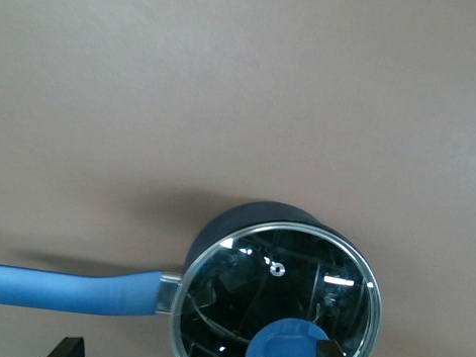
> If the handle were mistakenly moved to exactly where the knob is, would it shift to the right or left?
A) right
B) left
A
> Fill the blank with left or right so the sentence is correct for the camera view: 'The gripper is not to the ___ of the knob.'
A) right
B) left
A
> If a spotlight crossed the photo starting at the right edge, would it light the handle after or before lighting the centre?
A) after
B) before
A
